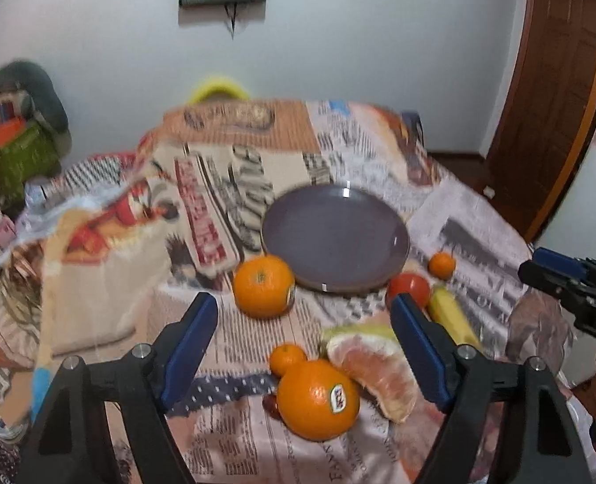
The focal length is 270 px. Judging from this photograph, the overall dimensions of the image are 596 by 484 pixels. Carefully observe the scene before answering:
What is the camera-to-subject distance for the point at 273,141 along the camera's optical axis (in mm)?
555

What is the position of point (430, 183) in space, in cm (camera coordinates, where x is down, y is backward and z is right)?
(-11.6, -49.0, 26.6)

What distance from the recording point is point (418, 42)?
1154mm

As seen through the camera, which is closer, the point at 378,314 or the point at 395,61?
the point at 378,314

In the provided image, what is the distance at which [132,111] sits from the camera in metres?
1.076

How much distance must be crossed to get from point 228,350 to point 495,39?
7.702ft

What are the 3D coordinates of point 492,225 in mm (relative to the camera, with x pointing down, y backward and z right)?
(-24, -414, 365)

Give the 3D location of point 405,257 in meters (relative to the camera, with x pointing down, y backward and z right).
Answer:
(0.020, -0.317, 0.132)

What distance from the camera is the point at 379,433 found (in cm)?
17.6

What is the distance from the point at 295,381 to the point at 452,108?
204.7 cm

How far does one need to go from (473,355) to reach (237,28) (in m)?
1.401

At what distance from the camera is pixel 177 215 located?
0.347 m

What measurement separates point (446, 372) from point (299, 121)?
2.121ft

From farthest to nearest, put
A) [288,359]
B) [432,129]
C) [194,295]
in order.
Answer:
1. [432,129]
2. [194,295]
3. [288,359]

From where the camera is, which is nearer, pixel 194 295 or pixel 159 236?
pixel 194 295

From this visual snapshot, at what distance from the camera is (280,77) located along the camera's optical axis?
1.187 m

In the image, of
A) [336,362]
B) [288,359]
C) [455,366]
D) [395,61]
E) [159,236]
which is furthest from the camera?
[395,61]

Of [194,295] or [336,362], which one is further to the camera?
[194,295]

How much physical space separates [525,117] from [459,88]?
61.5cm

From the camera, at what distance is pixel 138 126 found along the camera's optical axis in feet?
3.748

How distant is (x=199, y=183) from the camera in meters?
0.434

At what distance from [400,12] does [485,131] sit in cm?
132.5

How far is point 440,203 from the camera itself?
436mm
